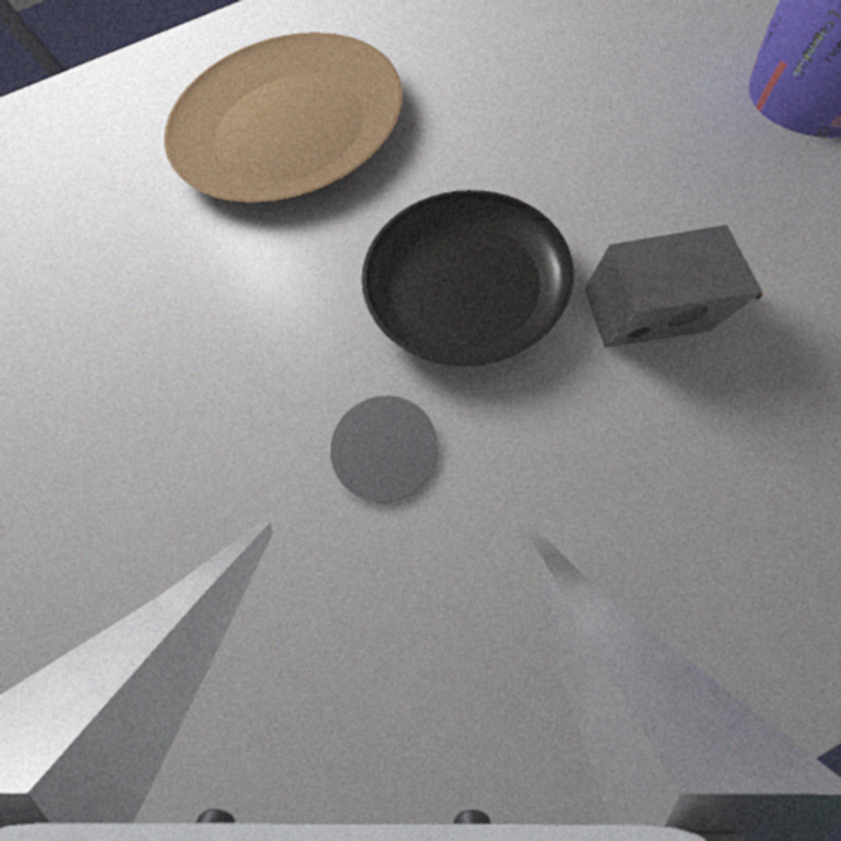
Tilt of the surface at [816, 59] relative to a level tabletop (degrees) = 80 degrees
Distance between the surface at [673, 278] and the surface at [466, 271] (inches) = 6.4in
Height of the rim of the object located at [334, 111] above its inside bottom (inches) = 0.7in
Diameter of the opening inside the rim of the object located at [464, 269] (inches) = 7.0in
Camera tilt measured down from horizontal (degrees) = 72 degrees
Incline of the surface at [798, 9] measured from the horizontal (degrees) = 84 degrees
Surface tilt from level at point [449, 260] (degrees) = 0 degrees
